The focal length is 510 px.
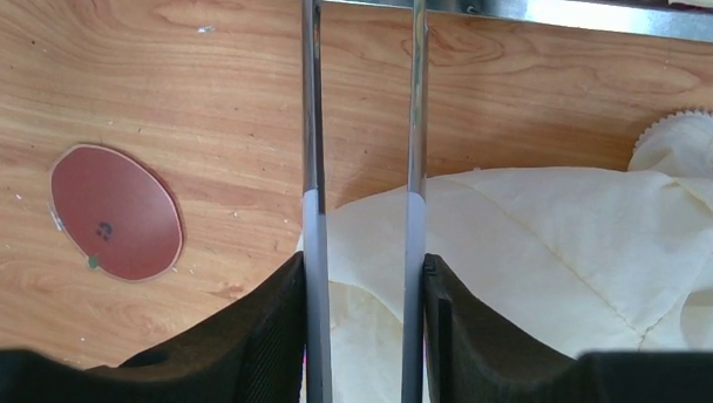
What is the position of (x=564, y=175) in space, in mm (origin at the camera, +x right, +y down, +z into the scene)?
(80, -10, 189)

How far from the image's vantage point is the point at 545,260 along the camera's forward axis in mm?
176

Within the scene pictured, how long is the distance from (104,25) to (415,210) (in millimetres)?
210

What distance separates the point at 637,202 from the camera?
0.171 m

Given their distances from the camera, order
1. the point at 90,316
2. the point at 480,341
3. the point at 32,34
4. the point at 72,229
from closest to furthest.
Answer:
the point at 480,341, the point at 32,34, the point at 72,229, the point at 90,316

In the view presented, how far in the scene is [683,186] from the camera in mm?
172

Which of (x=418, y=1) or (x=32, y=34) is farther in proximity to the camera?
(x=32, y=34)

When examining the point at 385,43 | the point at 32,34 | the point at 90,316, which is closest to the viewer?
the point at 385,43

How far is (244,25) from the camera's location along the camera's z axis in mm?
248

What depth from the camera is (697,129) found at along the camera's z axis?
203mm

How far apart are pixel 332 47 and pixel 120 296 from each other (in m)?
0.212

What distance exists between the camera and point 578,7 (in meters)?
0.201

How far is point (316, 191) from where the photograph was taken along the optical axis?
0.142 meters

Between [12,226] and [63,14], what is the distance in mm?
144

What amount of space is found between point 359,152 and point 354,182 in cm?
1.6

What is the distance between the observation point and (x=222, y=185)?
0.283m

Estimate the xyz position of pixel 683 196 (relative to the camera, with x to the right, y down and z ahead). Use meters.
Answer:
(0.115, -0.002, 0.169)

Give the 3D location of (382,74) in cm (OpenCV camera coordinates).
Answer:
(1.3, -6.1, 24.0)

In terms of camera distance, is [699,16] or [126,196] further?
[126,196]

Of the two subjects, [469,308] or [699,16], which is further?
[699,16]

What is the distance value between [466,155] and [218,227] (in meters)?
0.146

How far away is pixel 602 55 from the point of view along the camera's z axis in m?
0.213

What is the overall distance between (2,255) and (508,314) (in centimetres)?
33.0
